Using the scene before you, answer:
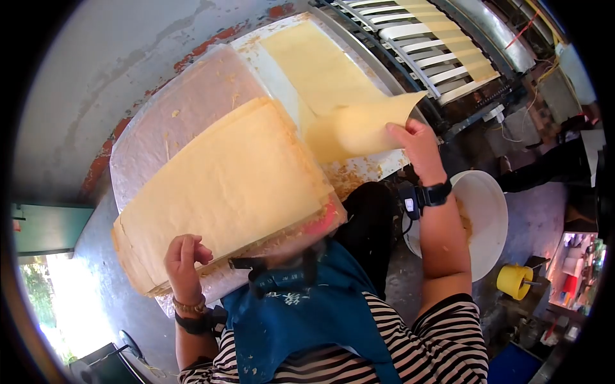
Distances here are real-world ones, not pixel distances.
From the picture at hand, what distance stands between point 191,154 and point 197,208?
0.429 ft

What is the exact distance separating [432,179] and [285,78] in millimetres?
639

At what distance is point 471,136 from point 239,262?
1.333 metres

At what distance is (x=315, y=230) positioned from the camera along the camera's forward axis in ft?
1.572

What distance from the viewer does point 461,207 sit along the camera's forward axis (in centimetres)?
81.2

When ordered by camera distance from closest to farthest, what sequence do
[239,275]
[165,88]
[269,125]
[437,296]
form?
[437,296]
[269,125]
[239,275]
[165,88]

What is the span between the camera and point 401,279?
916 millimetres

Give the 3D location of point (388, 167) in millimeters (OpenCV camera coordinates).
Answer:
(260, -89, 615)

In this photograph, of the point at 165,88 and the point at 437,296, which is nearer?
the point at 437,296

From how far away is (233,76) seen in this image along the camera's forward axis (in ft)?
1.701

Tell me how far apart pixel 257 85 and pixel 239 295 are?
23.87 inches

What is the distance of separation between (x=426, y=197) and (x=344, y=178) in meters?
0.340

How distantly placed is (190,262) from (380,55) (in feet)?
3.484

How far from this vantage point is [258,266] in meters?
0.468

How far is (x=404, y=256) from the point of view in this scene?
92.9 cm

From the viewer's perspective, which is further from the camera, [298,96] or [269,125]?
[298,96]

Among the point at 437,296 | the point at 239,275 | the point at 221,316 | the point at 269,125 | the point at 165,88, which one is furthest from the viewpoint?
the point at 165,88

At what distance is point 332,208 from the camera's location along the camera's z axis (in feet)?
1.582

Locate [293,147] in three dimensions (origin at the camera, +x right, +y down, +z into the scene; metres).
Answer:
(-0.035, -0.093, 0.390)

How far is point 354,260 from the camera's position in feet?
1.512

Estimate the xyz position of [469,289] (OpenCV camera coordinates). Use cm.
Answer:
(27.8, 16.7, 22.8)

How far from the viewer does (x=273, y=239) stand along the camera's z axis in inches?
18.89
